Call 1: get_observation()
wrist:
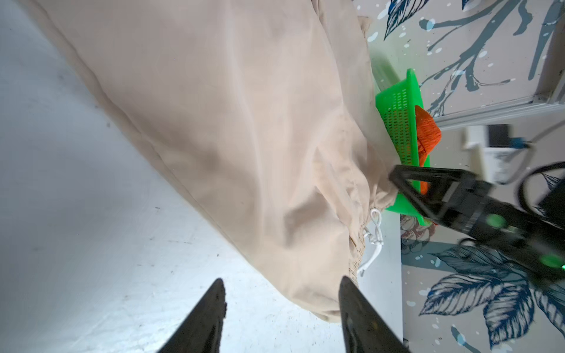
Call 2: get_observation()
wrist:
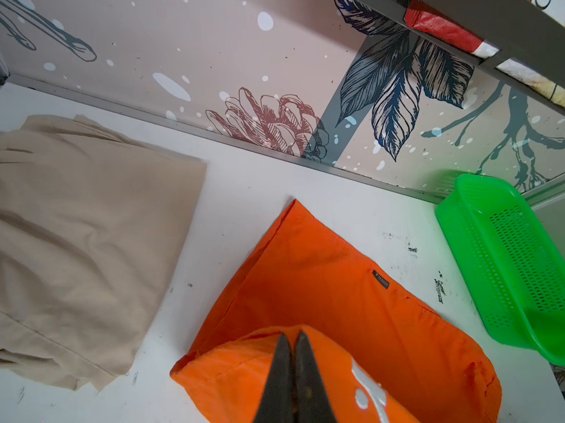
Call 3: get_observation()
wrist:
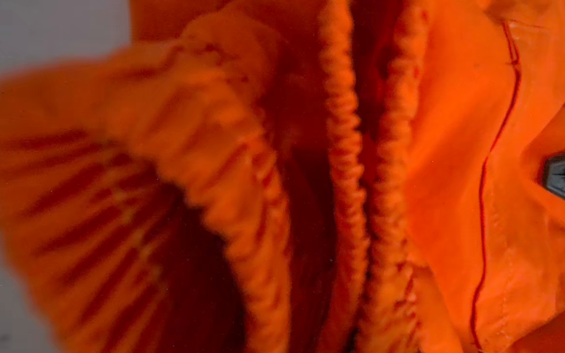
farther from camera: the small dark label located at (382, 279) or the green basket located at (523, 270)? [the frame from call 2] The green basket.
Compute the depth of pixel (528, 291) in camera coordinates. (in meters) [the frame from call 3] 0.132 meters.
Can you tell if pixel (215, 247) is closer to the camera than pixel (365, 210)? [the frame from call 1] Yes.
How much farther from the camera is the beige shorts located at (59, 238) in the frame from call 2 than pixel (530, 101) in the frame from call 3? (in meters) 0.188 meters.
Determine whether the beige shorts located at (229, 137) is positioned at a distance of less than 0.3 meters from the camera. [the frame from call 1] Yes.
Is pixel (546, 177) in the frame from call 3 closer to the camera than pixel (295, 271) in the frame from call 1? Yes.
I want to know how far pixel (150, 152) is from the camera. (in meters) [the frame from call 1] 0.135 meters.
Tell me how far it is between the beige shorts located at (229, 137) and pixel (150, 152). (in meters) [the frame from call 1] 0.054 meters.
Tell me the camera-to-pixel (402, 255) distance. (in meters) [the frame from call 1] 0.736 meters.
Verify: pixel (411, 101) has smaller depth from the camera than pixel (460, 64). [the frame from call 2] No.
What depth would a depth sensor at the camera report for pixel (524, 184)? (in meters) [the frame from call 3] 0.148 meters.
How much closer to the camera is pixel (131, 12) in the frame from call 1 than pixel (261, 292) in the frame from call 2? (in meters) 0.245 meters.
